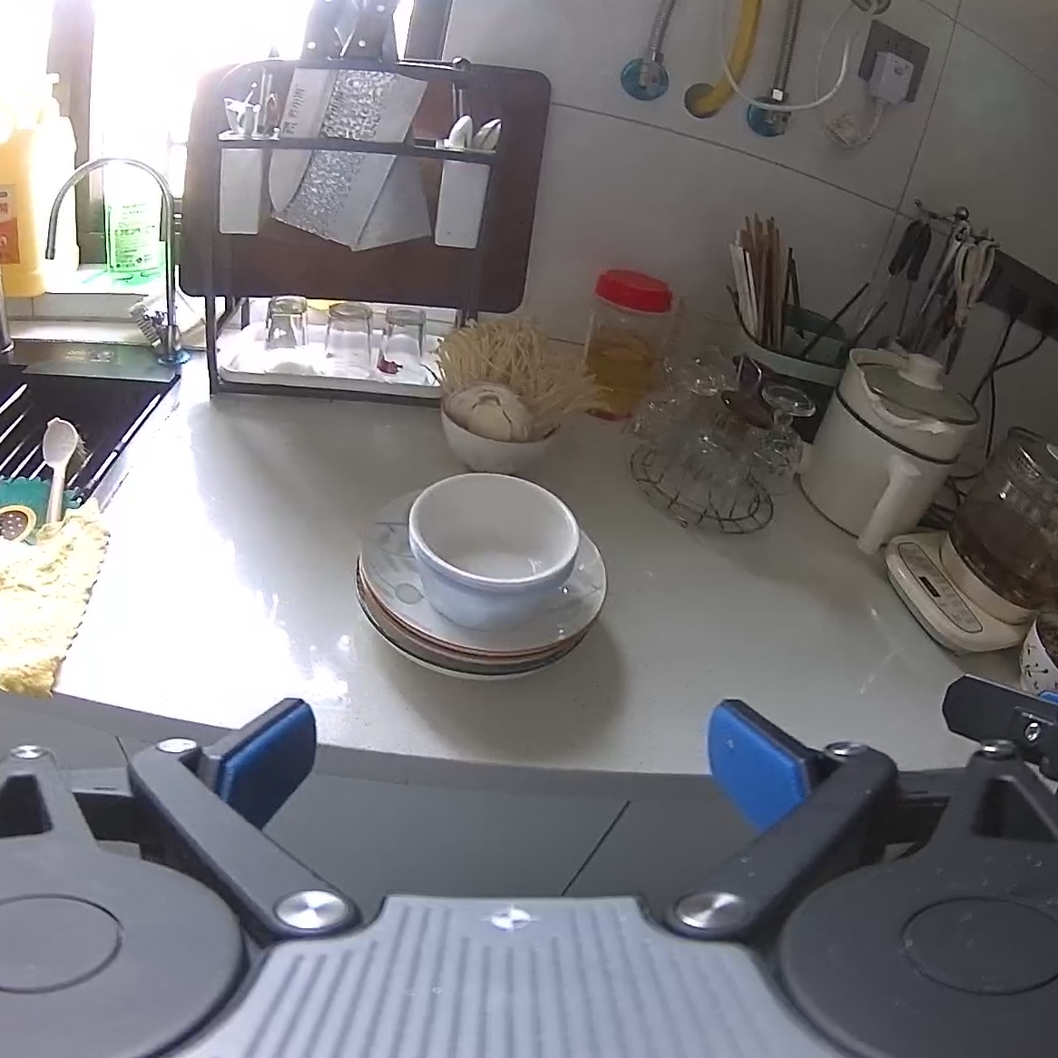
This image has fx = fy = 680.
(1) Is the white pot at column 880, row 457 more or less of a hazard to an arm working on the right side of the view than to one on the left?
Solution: more
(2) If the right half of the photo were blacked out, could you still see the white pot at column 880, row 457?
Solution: no
